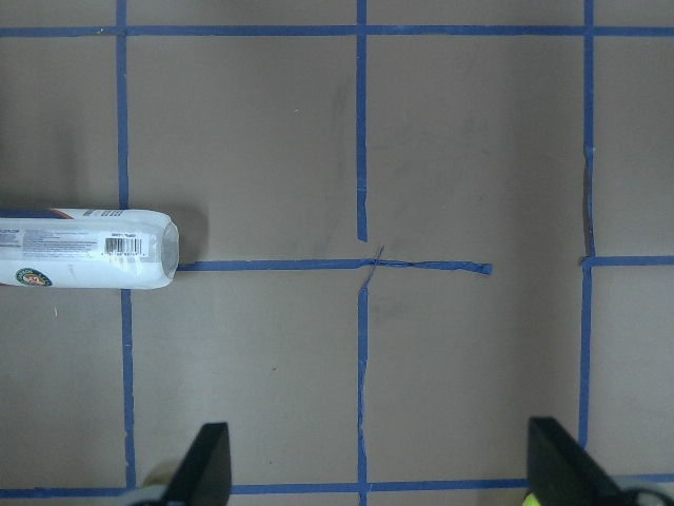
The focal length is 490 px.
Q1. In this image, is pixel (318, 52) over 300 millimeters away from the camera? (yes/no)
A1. Yes

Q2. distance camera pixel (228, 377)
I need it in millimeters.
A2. Close to 527 millimeters.

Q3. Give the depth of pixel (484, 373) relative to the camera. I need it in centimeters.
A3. Roughly 53.3 centimeters from the viewpoint.

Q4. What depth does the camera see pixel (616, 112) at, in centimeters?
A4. 52.0 centimeters, roughly.

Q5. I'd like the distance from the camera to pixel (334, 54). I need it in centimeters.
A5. Roughly 50.8 centimeters.

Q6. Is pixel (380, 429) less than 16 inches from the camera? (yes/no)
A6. No

